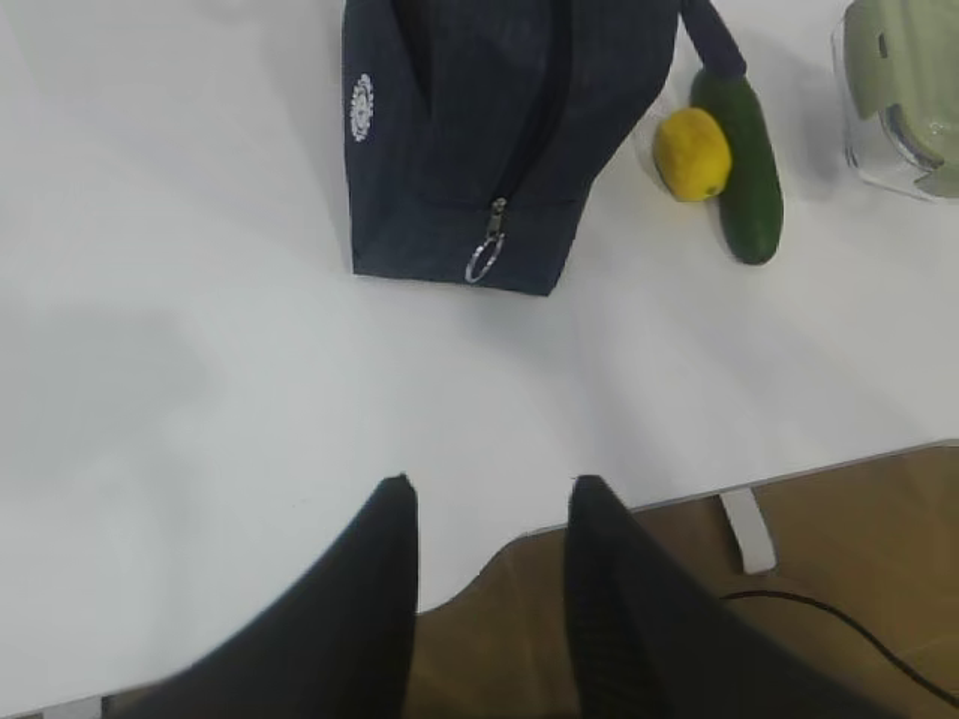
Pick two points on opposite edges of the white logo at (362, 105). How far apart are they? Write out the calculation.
Real span ≈ 3.8 cm
Opposite edges: (362, 74), (362, 140)
Span in the image = 140 - 74 = 66 px
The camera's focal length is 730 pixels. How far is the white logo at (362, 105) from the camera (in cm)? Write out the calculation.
Distance from the camera = focal length · real span / span in the image = 730 · 3.8 / 66 = 42.0 cm
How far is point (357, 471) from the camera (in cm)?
38.3
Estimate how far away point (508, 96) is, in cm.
31.9
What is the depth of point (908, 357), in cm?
52.2
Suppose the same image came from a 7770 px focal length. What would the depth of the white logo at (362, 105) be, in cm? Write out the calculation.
Distance from the camera = focal length · real span / span in the image = 7770 · 3.8 / 66 = 447.4 cm
